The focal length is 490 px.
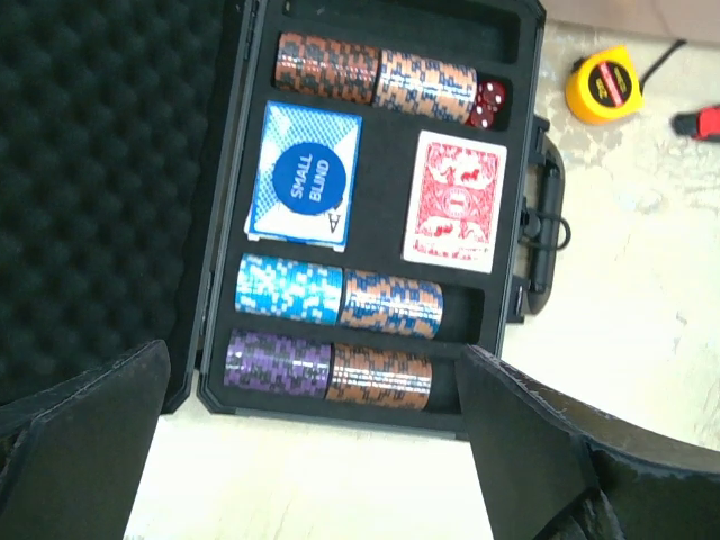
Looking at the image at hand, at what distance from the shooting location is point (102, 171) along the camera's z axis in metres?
0.274

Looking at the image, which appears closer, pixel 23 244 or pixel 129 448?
pixel 129 448

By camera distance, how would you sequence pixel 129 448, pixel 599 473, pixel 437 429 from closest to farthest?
pixel 599 473, pixel 129 448, pixel 437 429

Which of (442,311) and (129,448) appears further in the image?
(442,311)

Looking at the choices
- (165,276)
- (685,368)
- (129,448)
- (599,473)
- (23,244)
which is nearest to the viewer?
(599,473)

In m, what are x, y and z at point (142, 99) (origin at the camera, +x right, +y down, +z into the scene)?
(-0.134, -0.105, 0.290)

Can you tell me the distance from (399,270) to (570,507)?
0.265m

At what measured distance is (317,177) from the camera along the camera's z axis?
0.321 meters

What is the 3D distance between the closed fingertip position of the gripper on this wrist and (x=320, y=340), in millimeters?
184

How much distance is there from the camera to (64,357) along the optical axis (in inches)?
10.44

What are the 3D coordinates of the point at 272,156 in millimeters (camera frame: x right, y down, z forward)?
(-58, -75, 320)

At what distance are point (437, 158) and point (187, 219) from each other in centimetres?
17.7

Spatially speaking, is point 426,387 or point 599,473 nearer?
point 599,473

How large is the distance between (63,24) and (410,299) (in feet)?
0.841

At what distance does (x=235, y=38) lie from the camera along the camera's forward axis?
324 millimetres

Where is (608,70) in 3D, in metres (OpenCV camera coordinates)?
(0.207, -0.167, 0.414)

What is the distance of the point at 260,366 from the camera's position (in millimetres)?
309

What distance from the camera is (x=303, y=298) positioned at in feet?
1.030

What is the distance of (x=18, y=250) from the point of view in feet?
0.790

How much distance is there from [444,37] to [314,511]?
0.382 metres

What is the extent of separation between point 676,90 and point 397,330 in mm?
349

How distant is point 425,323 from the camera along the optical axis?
13.00 inches

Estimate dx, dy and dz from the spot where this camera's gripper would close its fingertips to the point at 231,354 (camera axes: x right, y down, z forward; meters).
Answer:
(-0.068, 0.029, 0.159)

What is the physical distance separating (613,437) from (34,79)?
29.2cm

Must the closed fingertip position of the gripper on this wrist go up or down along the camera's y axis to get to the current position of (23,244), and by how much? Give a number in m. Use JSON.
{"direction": "up", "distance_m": 0.038}

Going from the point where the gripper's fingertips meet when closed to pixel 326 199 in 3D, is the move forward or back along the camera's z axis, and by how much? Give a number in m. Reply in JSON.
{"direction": "forward", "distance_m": 0.175}

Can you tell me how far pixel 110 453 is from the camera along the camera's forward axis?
0.347 ft
